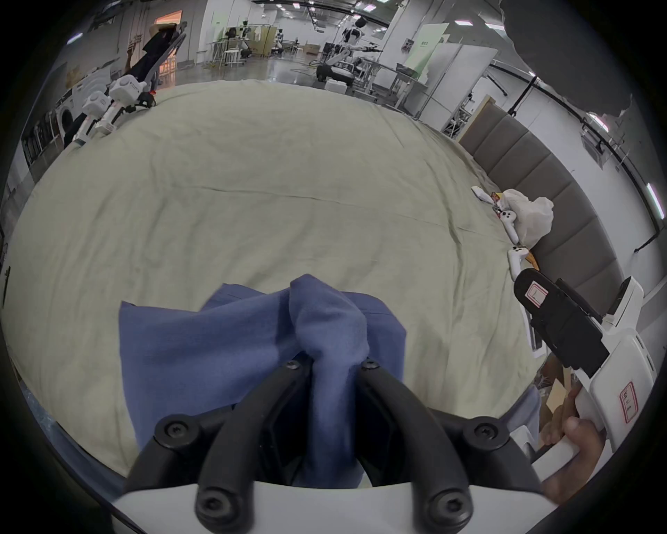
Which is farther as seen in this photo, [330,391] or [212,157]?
[212,157]

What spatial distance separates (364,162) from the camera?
33.0cm

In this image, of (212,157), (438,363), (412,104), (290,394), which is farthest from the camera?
(412,104)

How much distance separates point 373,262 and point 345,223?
0.198 feet

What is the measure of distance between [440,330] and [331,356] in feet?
0.594

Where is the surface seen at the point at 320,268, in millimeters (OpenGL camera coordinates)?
(-14, -1, -197)

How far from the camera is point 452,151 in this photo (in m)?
0.615

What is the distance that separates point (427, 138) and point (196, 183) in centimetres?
75.6

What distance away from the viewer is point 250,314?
0.125 meters

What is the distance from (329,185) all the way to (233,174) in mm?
134

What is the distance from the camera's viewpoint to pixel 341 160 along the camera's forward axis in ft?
1.015

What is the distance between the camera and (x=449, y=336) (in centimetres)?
21.0

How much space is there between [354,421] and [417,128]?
905 millimetres

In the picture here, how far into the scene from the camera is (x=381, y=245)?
240 millimetres

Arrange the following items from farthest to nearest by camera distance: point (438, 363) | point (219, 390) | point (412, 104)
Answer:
point (412, 104), point (438, 363), point (219, 390)

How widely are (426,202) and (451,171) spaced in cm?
28.0

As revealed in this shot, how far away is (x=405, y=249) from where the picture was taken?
0.824 feet

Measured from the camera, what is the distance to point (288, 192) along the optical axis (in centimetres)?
23.5

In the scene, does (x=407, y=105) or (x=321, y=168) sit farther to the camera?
(x=407, y=105)

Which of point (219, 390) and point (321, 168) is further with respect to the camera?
point (321, 168)

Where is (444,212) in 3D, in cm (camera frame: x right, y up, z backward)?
(21.7, 10.8, -33.8)

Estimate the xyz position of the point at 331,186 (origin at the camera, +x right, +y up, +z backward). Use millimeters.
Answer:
(-3, 115, -265)

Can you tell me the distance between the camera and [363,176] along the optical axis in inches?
11.96
